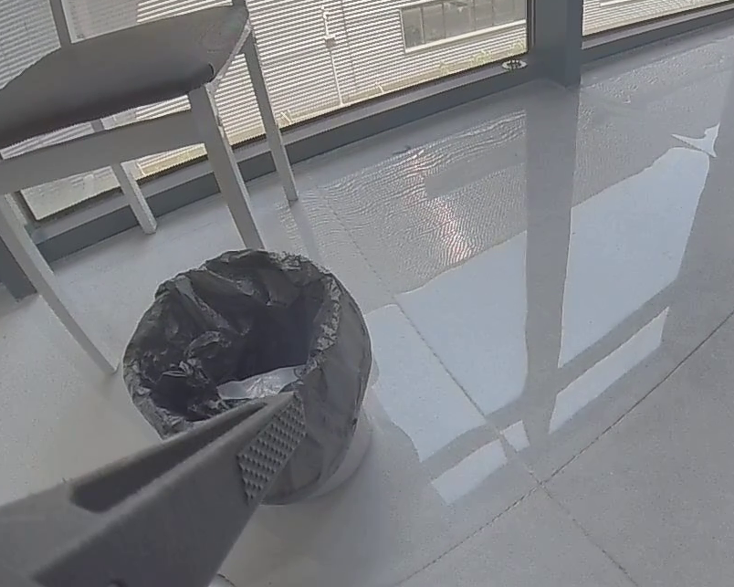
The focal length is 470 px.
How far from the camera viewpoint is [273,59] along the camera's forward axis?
107.1 cm

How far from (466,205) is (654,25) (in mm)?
1214

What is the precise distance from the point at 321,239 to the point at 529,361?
1.573 feet

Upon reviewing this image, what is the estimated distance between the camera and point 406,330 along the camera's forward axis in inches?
30.50

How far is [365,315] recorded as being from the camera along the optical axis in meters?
0.814

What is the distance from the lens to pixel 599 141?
3.246 feet

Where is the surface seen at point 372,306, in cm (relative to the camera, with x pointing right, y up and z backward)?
(0.9, -2.2, -82.1)

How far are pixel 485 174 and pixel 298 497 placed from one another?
2.456 ft

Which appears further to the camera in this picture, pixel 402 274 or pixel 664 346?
pixel 402 274

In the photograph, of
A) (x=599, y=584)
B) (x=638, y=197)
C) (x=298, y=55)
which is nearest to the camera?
(x=599, y=584)

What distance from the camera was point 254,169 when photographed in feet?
3.721

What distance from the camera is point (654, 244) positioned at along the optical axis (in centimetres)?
74.3

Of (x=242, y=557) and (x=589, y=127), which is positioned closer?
(x=242, y=557)

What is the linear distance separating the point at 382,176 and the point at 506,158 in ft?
0.954

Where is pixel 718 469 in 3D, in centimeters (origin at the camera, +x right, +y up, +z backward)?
(41.6, -25.2, -48.8)

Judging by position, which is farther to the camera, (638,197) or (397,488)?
(638,197)

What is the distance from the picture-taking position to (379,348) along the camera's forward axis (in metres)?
0.766

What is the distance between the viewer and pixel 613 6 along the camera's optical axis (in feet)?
4.158

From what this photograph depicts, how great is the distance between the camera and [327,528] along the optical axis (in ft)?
2.000

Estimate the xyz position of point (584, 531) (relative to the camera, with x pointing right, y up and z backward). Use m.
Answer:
(0.235, -0.297, -0.514)

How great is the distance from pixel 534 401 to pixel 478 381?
8.5 cm

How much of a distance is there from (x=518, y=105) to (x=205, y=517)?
4.275 feet

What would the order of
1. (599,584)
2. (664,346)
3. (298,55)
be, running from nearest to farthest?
1. (599,584)
2. (664,346)
3. (298,55)
